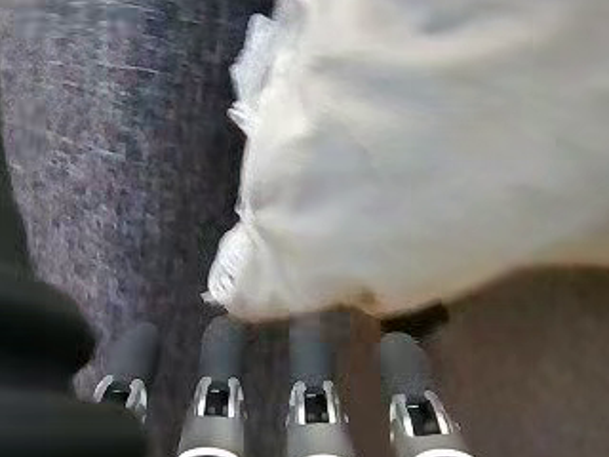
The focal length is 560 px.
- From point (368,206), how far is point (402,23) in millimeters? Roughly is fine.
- About 55 millimetres
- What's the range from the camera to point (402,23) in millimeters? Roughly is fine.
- About 166 millimetres
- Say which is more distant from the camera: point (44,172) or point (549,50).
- Point (44,172)
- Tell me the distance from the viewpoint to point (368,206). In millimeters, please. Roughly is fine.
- About 187 millimetres
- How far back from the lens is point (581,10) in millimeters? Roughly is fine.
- About 164 millimetres
